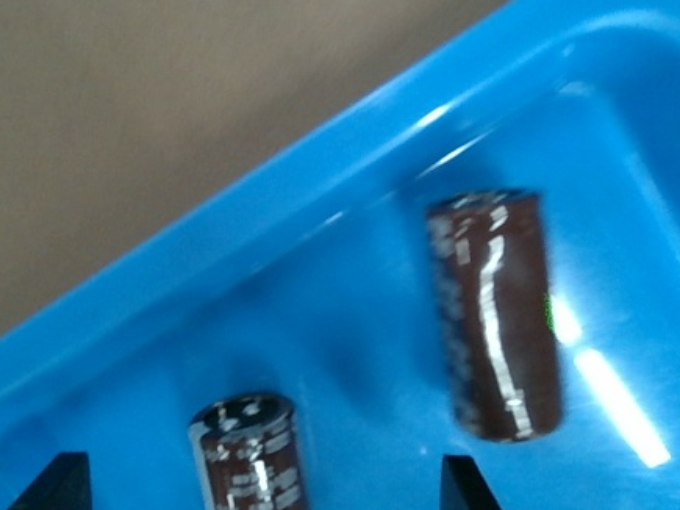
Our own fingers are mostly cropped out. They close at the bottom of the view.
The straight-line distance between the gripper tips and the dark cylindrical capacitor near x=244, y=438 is 1.9 cm.
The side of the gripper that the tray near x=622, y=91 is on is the right.
